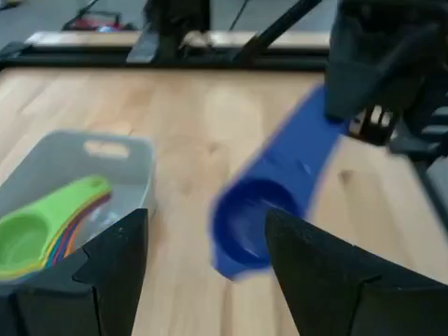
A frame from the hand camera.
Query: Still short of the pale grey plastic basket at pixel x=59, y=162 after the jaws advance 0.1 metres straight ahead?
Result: Yes.
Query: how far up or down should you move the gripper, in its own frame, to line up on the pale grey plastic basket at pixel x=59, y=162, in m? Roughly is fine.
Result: Down 0.06 metres.
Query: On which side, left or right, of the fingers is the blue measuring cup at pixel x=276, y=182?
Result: Right.
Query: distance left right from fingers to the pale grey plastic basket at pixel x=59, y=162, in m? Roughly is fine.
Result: Left 0.16 metres.
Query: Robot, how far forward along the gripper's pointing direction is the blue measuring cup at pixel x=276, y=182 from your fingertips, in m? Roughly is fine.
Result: 0.04 metres.
